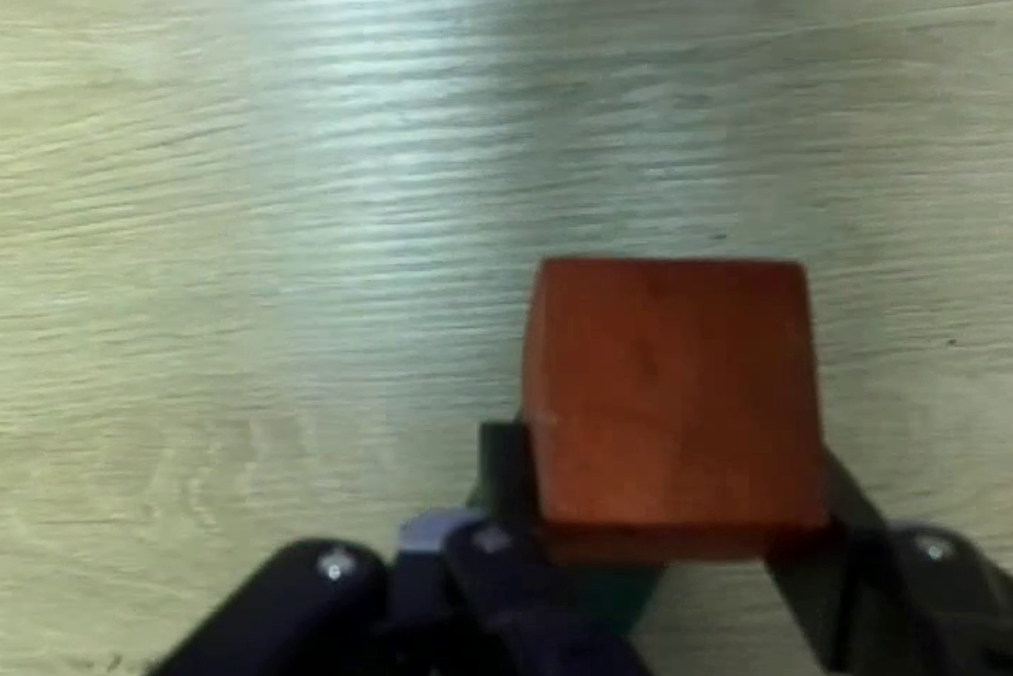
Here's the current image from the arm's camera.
Query: Quick check: width of the orange block near <667, 377>? Use mm.
Result: 41 millimetres
Query: From this vantage point, how far off is the orange block near <667, 377>? Use mm.
Result: 147 millimetres
